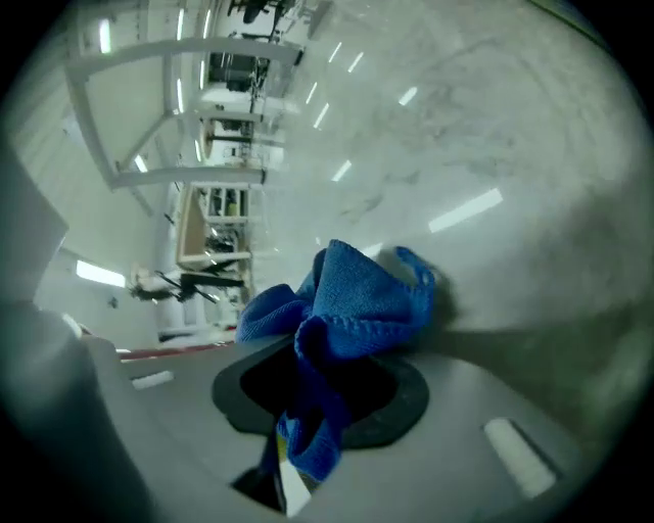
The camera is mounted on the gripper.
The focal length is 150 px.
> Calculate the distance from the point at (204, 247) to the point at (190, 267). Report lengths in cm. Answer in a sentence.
The distance separating the point at (204, 247) and the point at (190, 267) is roughly 78.7 centimeters.
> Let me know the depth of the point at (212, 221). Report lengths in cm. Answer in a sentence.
The camera sees the point at (212, 221) at a depth of 204.4 centimeters.
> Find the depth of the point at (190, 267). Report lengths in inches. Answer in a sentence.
The camera is separated from the point at (190, 267) by 53.6 inches.
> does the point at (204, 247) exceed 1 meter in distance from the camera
yes
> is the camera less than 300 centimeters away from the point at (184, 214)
yes
